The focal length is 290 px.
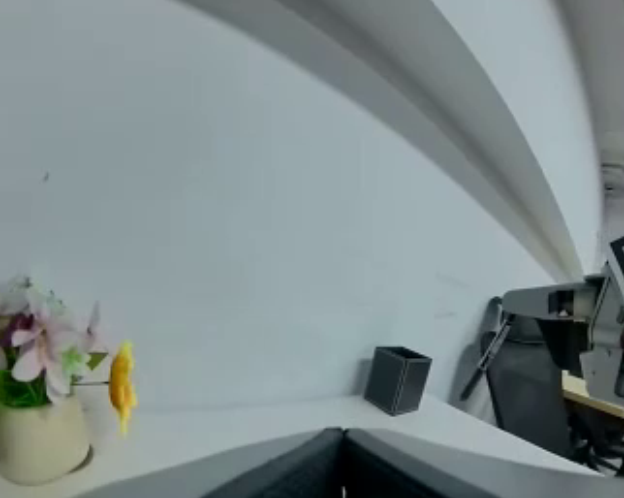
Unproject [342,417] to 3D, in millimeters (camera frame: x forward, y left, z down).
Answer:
(453, -49, 293)

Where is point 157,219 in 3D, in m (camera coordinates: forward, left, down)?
(0.358, 0.196, -0.040)

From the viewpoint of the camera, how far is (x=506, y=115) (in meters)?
0.612

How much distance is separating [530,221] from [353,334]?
1.169 metres

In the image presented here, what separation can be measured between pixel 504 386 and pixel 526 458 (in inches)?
19.28

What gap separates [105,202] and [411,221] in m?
0.573

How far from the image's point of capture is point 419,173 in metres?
0.648

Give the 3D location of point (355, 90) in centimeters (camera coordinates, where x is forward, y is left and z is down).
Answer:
(52.4, -7.7, -30.2)

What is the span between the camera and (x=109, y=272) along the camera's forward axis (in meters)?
0.327

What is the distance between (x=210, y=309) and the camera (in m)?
0.403

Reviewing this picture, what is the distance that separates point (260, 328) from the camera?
0.448m

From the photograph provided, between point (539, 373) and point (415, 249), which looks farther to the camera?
point (539, 373)

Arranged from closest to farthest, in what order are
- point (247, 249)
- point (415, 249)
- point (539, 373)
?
point (247, 249) → point (415, 249) → point (539, 373)

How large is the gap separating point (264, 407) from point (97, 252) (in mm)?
339

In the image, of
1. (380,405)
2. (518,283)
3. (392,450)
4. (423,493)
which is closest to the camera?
(423,493)

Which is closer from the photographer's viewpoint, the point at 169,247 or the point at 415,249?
the point at 169,247

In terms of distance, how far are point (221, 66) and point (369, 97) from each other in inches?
11.26

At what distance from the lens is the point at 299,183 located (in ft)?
1.549

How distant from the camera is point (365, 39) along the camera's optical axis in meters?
0.527

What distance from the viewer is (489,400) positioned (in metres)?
1.071

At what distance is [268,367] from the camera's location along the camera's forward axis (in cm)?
45.8

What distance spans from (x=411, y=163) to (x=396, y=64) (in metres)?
0.221
